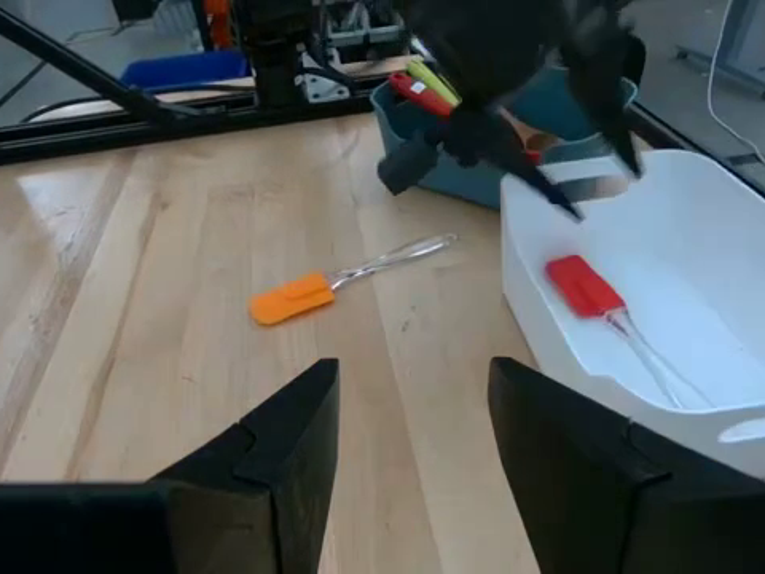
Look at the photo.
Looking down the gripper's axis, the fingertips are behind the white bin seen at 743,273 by 189 millimetres.
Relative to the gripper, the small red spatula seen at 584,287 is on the right.
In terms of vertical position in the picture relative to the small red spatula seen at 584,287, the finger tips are further down.
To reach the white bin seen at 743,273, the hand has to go right.
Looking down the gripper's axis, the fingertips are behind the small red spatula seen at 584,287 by 230 millimetres.
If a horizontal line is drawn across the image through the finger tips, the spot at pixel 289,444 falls below it.
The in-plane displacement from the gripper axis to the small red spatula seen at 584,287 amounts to 138 millimetres right and 65 millimetres down.
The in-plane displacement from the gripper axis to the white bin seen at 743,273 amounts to 212 millimetres right and 41 millimetres down.
